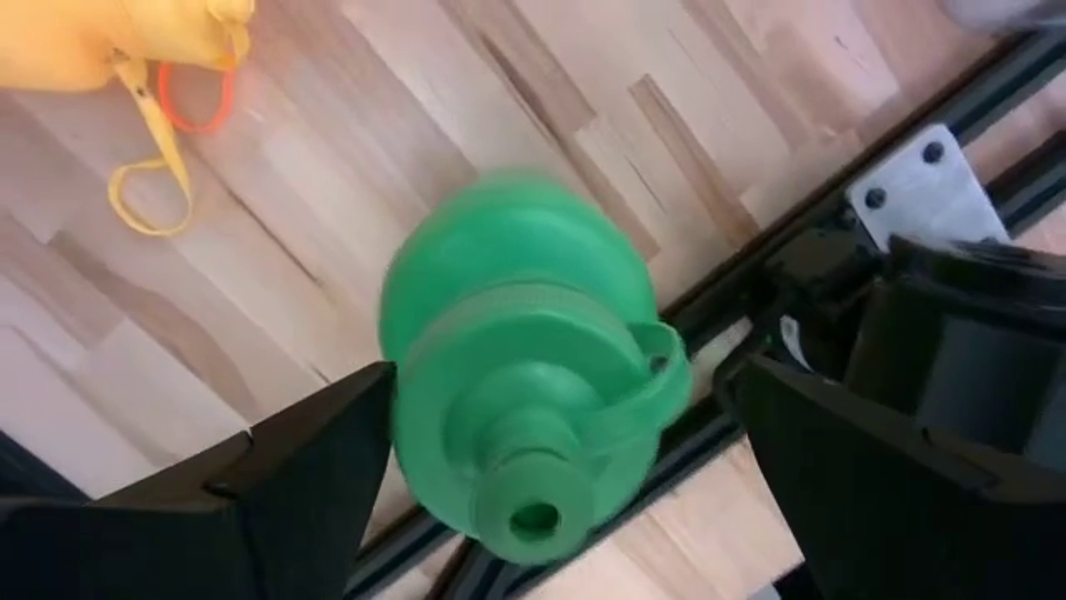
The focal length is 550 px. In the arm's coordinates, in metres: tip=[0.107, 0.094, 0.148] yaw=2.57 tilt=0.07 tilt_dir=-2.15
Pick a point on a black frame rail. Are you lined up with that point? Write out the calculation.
Black frame rail: pixel (783, 250)
Spot straight below the gripper: (583, 392)
Offset right in the image ≈ 0.095 m
Offset up in the image ≈ 0.003 m
Image right, in the arm's axes = (cos(yaw), sin(yaw)) = (cos(2.57), sin(2.57)) = (-0.841, 0.541)
Image up, in the arm's axes = (-sin(yaw), cos(yaw)) = (-0.541, -0.841)
Move = offset right · image right + offset up · image up = 0.095 · (-0.841, 0.541) + 0.003 · (-0.541, -0.841) = (-0.082, 0.049) m
New position = tip + move = (0.107, 0.094) + (-0.082, 0.049) = (0.025, 0.143) m
Distance to move = √((-0.082)² + 0.049²) = 0.096 m
Lined up (within 0.02 m)? 0.096 ≥ 0.02, so no
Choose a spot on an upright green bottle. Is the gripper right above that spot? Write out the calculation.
Upright green bottle: pixel (518, 392)
Spot straight below the gripper: (583, 392)
Offset right in the image ≈ -0.013 m
Offset up in the image ≈ 0.005 m
Image right, in the arm's axes = (cos(yaw), sin(yaw)) = (cos(2.57), sin(2.57)) = (-0.841, 0.541)
Image up, in the arm's axes = (-sin(yaw), cos(yaw)) = (-0.541, -0.841)
Move = offset right · image right + offset up · image up = -0.013 · (-0.841, 0.541) + 0.005 · (-0.541, -0.841) = (0.008, -0.011) m
New position = tip + move = (0.107, 0.094) + (0.008, -0.011) = (0.115, 0.083) m
Distance to move = √(0.008² + (-0.011)²) = 0.014 m
Lined up (within 0.02 m)? 0.014 < 0.02, so yes
